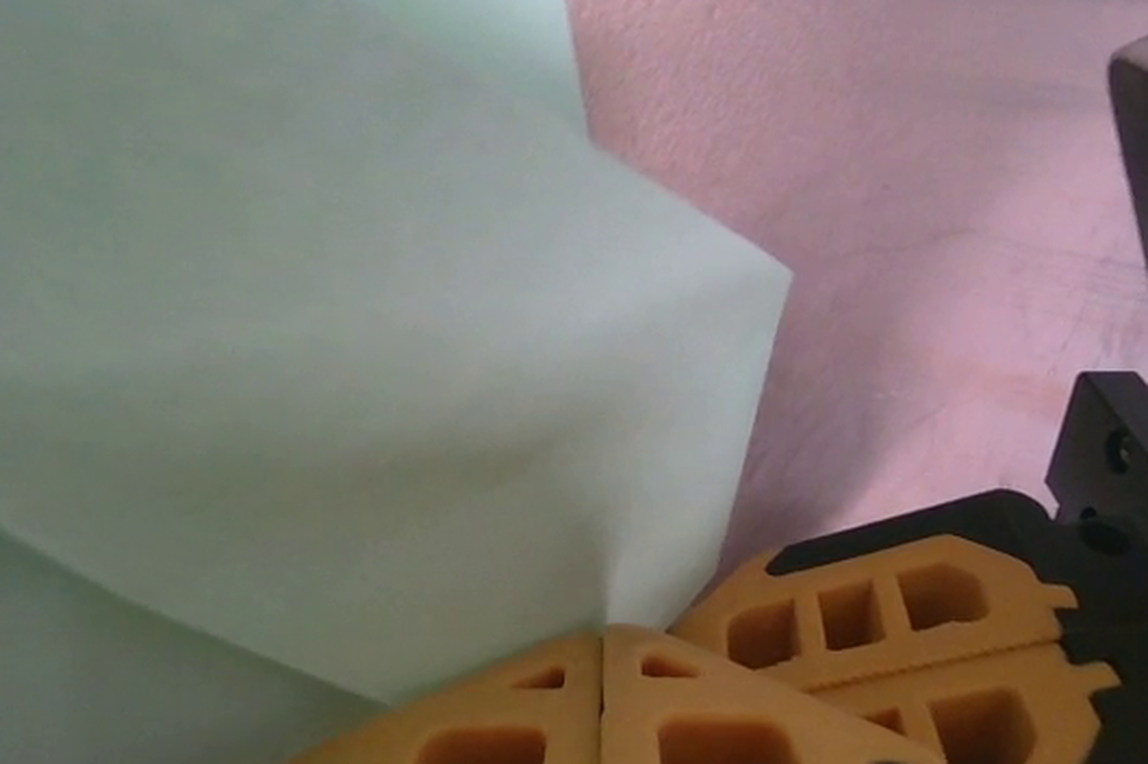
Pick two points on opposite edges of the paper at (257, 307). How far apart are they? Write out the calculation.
Physical size ~ 4.6 cm
Opposite edges: (102, 583), (409, 41)
Size in the image = sqrt((409 - 102)**2 + (583 - 41)**2) = 623 px
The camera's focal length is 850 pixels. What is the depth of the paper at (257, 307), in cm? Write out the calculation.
Depth = focal length * physical size / size in the image = 850 * 4.6 / 623 = 6.3 cm
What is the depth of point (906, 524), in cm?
12.0
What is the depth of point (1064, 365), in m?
0.312
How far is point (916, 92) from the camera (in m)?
0.146
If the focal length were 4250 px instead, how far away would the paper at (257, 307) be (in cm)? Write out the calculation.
Depth = focal length * physical size / size in the image = 4250 * 4.6 / 623 = 31.4 cm
